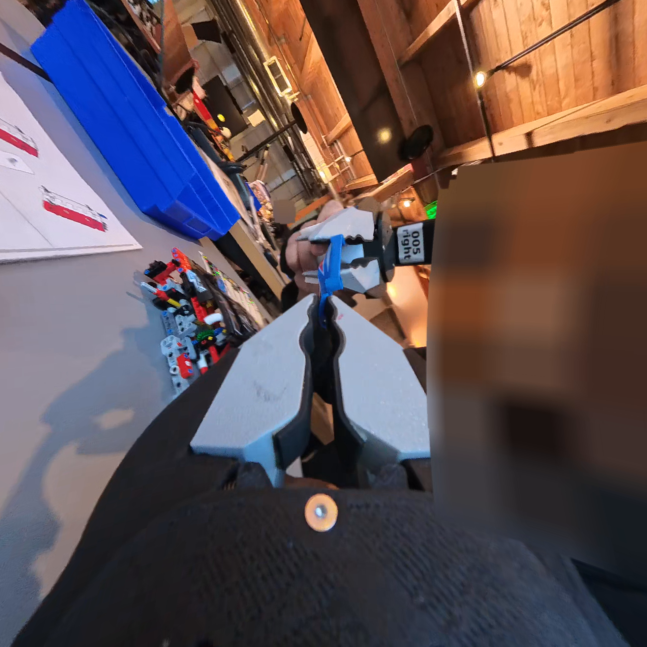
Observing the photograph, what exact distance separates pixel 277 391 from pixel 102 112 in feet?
1.739

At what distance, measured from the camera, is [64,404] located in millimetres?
152

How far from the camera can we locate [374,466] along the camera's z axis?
0.225ft

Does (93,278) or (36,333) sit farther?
(93,278)

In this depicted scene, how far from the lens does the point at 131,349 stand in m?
0.222

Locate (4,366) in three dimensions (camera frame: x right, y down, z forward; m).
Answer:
(-0.162, 0.022, 0.138)

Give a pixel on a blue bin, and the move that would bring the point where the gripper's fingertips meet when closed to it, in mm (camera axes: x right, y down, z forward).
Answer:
[133,122], offset (-266, -266, 228)

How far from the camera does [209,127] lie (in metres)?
4.203

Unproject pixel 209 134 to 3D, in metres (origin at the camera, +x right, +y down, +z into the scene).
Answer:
(-1.733, -2.878, 4.136)

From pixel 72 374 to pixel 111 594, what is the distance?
0.575ft

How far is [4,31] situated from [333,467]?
70.4 cm

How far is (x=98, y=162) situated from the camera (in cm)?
37.0

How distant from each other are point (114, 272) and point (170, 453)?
0.269 m

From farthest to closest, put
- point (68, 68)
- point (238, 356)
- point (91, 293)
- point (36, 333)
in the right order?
point (68, 68)
point (91, 293)
point (36, 333)
point (238, 356)

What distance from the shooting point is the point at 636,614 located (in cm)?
20.8

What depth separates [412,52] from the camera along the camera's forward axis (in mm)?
3040

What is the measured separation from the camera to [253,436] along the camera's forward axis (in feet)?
0.219

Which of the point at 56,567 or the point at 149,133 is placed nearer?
the point at 56,567
